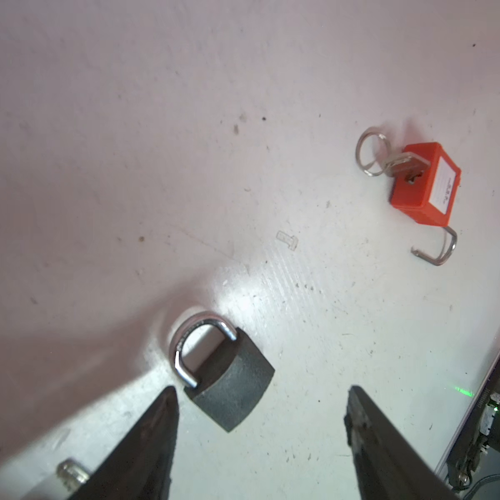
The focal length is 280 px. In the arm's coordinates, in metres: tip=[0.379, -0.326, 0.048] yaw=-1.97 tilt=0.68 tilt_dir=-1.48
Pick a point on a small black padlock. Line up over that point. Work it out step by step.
Small black padlock: at (228, 384)
Where the gripper would land: (226, 373)
Gap right in the picture ≈ 0.001 m
Gap up in the picture ≈ -0.004 m
Picture right, in the arm's axes = (cos(yaw), sin(yaw)) = (cos(-1.97), sin(-1.97)) = (-0.389, -0.921)
Picture up, in the arm's axes = (-sin(yaw), cos(yaw)) = (0.921, -0.389)
Move = gap right × picture right + gap up × picture up = 0.001 × (-0.389, -0.921) + (-0.004) × (0.921, -0.389) = (-0.004, 0.001) m
New position = tip + move = (0.379, -0.326) + (-0.004, 0.001) = (0.375, -0.325) m
Length of the move = √((-0.004)² + 0.001²) = 0.004 m
Lined up before the move (within 0.02 m)? 0.004 < 0.02, so yes
